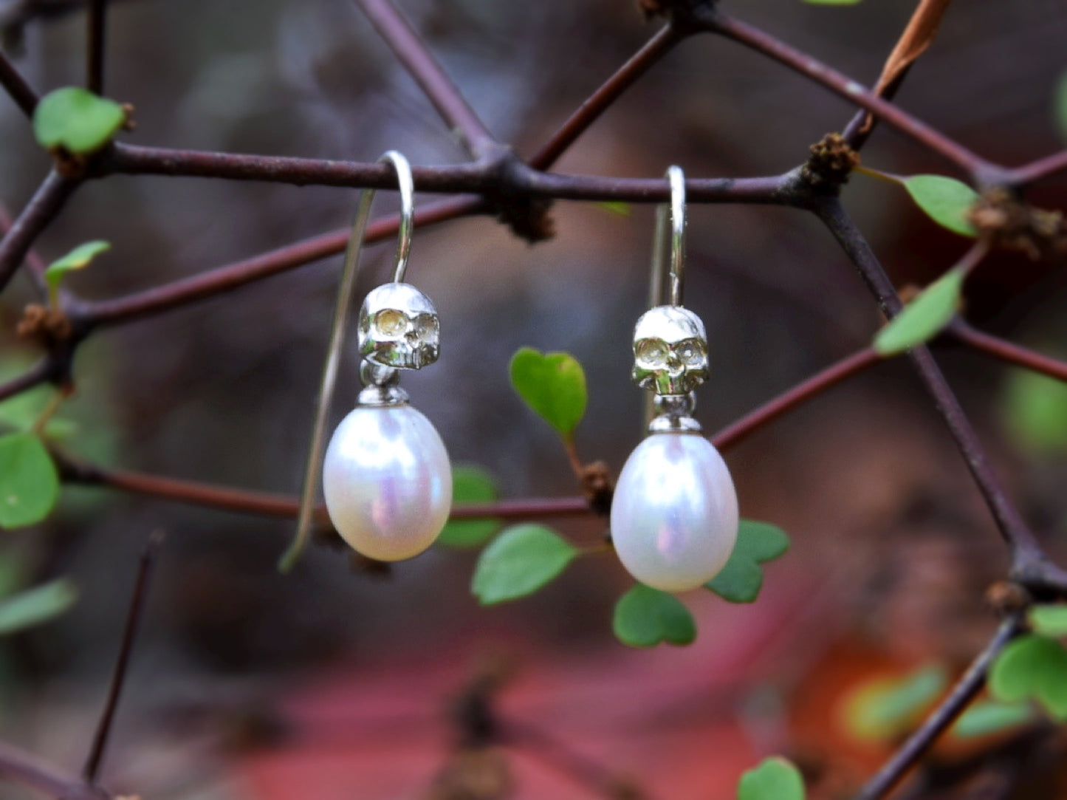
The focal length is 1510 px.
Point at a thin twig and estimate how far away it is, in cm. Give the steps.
Pixel: (256, 268)
Edges: (80, 320), (480, 201)
Apparent size = sqrt((480 - 80)^2 + (320 - 201)^2) = 417 px
True size: about 3.1 cm
Distance = focal length * true size / apparent size = 1510 * 3.1 / 417 = 11.2 cm
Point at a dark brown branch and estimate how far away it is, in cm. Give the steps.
Pixel: (283, 504)
Edges: (61, 474), (586, 513)
Apparent size = sqrt((586 - 61)^2 + (513 - 474)^2) = 526 px
True size: about 4.2 cm
Distance = focal length * true size / apparent size = 1510 * 4.2 / 526 = 12.1 cm
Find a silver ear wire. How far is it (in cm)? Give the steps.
Pixel: (338, 342)
Edges: (280, 569), (399, 153)
Apparent size = sqrt((399 - 280)^2 + (569 - 153)^2) = 433 px
True size: about 3.1 cm
Distance = focal length * true size / apparent size = 1510 * 3.1 / 433 = 10.8 cm
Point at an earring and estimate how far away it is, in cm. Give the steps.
Pixel: (676, 449)
Edges: (669, 170), (676, 589)
Apparent size = sqrt((676 - 669)^2 + (589 - 170)^2) = 419 px
True size: about 2.6 cm
Distance = focal length * true size / apparent size = 1510 * 2.6 / 419 = 9.4 cm
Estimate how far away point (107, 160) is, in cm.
9.8
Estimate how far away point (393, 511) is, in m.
0.094
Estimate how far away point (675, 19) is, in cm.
10.2
